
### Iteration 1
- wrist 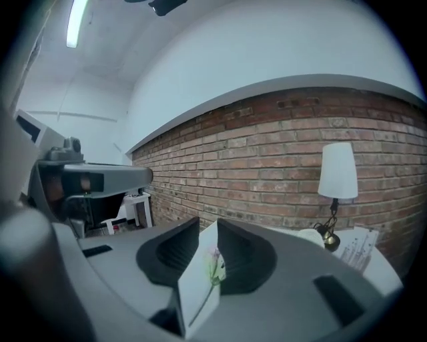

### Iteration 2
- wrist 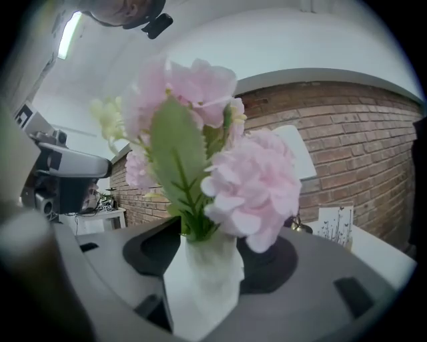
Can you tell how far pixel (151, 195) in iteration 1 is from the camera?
115.4 centimetres

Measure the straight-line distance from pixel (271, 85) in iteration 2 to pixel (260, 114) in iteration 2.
17.7 centimetres

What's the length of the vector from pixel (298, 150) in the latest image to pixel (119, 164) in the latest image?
185.6 centimetres

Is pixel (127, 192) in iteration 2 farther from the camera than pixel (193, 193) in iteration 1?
Yes

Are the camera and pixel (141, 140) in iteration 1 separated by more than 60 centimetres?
Yes

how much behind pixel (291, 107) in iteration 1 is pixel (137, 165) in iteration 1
108.7 centimetres

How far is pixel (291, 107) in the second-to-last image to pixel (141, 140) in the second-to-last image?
134.7 centimetres

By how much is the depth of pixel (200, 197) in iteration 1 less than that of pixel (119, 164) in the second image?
49.5 centimetres

